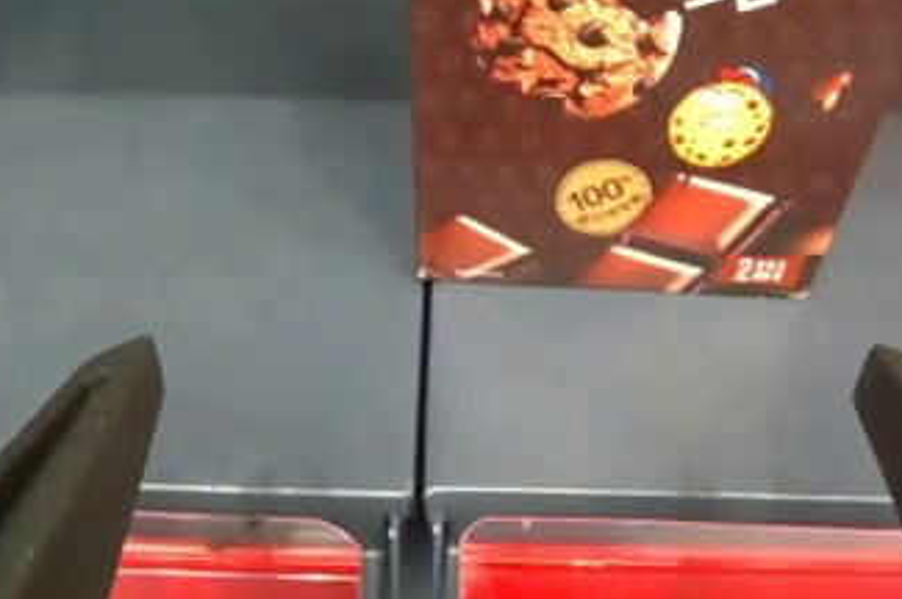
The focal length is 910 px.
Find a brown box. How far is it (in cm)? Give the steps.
Pixel: (681, 81)
Opposite edges: (414, 98), (889, 98)
Apparent size = 889 - 414 = 475 px
Actual size ≈ 9.3 cm
Distance from the camera = focal length * actual size / apparent size = 910 * 9.3 / 475 = 17.8 cm
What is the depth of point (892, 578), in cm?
17.7
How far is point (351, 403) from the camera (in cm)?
19.7
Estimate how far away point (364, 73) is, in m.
0.27
